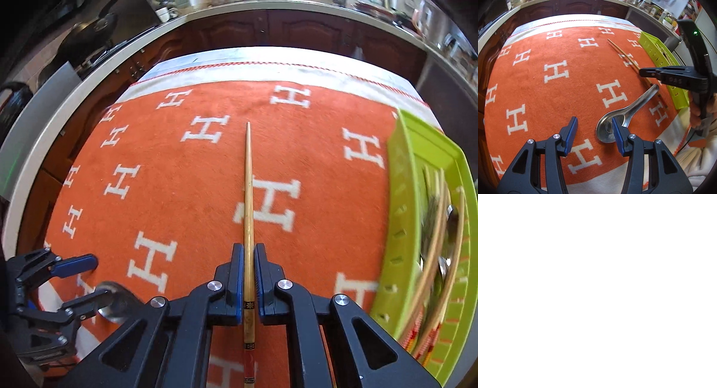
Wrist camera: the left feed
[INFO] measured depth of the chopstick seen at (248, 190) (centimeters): 14.7
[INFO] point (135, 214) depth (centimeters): 16.1
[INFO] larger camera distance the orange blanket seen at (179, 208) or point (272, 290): orange blanket seen at (179, 208)
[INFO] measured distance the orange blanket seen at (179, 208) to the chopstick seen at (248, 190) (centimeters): 6.3
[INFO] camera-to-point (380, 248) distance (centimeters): 11.8
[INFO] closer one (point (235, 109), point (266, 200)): point (266, 200)
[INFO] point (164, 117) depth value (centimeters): 21.7
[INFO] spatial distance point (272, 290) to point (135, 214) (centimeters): 15.1
